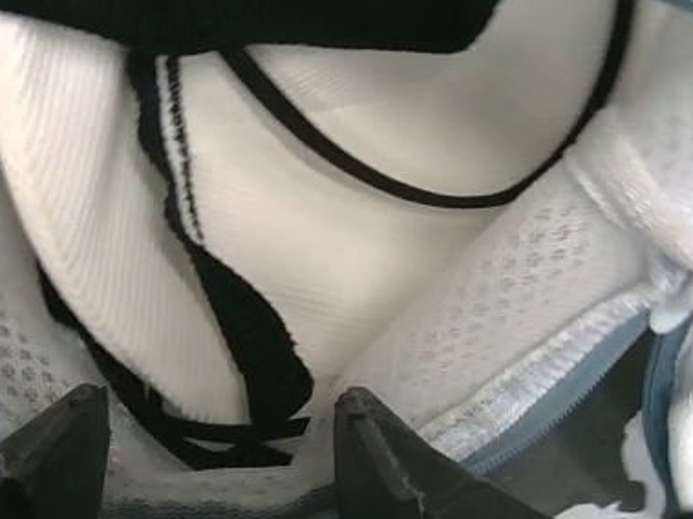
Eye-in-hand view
The image puts the bra located at (x=304, y=229) at a depth of 18.3 cm.
The depth of the surface at (x=4, y=223) is 14.8 cm.
Between the surface at (x=487, y=10) and the surface at (x=116, y=510), the one that lies farther from the camera is the surface at (x=487, y=10).
The surface at (x=8, y=95) is at a depth of 13.3 cm.
Measured from the camera, the surface at (x=255, y=306) is 17.0 cm away.
